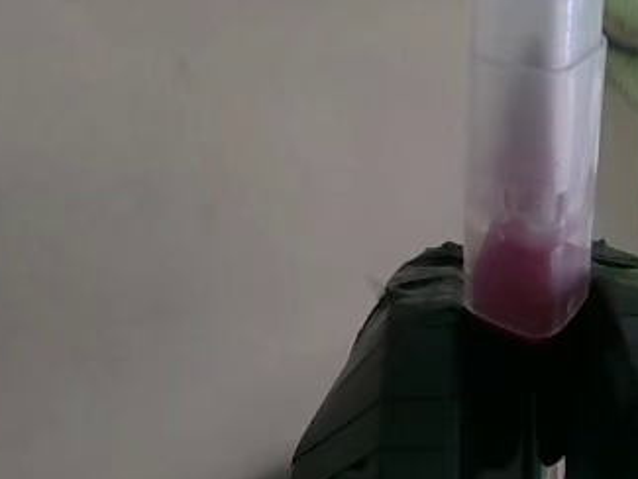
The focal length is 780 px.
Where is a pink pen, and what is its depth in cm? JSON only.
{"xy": [534, 2], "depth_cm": 6.2}
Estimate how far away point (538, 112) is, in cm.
6.5
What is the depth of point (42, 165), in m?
0.193
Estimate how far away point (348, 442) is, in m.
0.062
